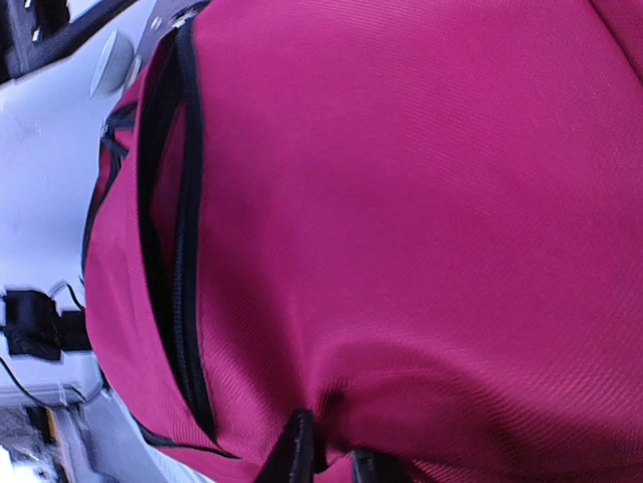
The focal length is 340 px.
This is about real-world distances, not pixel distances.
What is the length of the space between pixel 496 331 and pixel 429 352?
17 millimetres

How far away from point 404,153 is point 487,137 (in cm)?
2.3

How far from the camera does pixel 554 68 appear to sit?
6.7 cm

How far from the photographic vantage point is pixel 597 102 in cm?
6.0

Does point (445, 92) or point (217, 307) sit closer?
point (445, 92)

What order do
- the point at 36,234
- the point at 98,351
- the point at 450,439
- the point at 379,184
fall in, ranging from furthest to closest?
the point at 36,234, the point at 98,351, the point at 379,184, the point at 450,439

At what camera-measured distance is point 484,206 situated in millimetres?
76

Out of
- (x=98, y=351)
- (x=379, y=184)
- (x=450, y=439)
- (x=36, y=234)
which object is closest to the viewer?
(x=450, y=439)

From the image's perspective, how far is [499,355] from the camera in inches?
2.57

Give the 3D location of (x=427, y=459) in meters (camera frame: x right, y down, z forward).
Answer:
(0.024, 0.053, 0.068)

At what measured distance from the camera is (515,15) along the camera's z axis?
70 millimetres

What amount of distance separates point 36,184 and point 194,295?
1.859 feet

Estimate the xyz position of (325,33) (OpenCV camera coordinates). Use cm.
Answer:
(0.0, -7.2, 10.4)

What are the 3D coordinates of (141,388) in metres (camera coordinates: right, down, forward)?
(-0.114, 0.092, 0.175)

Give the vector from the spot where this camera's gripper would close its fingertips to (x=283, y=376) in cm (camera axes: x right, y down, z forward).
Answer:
(-1.5, -1.2, 0.6)

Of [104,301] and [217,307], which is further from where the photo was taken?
[104,301]

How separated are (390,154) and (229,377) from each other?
0.083 m

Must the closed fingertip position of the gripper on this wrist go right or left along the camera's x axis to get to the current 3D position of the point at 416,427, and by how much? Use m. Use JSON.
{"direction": "right", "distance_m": 0.020}

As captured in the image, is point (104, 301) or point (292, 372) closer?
point (292, 372)

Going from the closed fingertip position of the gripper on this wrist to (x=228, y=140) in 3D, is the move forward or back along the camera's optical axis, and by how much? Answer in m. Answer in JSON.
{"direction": "forward", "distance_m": 0.030}

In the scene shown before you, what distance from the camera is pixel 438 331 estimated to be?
7.4cm

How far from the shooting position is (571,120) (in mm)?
65

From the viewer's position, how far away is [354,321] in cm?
8.7

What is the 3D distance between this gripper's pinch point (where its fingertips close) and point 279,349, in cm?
2.8

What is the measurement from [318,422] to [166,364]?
0.210ft

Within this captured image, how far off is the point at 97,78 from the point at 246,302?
0.487 m

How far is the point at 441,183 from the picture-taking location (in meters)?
0.083
